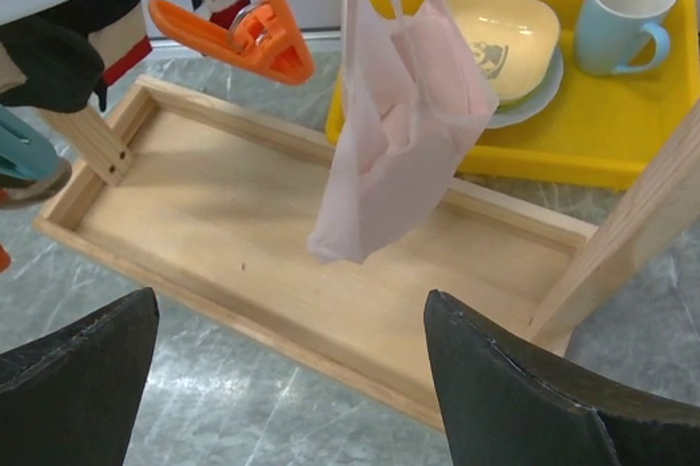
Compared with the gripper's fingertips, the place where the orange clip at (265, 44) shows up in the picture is higher.
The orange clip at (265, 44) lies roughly 0.08 m from the fingertips.
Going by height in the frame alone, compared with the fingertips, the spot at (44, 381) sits lower.
